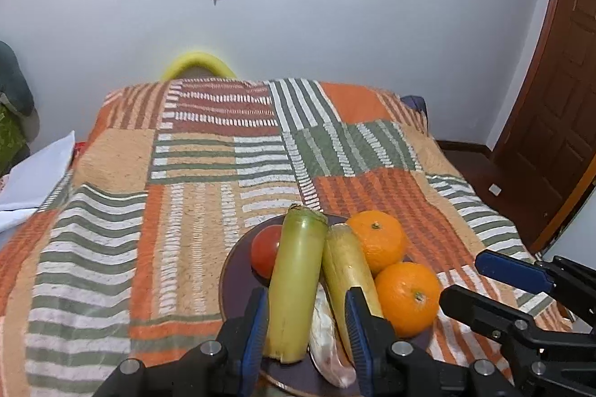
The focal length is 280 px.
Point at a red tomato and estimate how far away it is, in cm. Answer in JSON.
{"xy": [264, 245], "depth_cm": 22.1}
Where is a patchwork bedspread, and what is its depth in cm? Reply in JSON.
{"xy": [111, 273], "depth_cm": 21.5}
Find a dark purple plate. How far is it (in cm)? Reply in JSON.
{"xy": [300, 379], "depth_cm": 17.5}
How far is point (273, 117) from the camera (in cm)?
46.2
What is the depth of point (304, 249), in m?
0.19
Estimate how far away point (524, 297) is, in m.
0.28
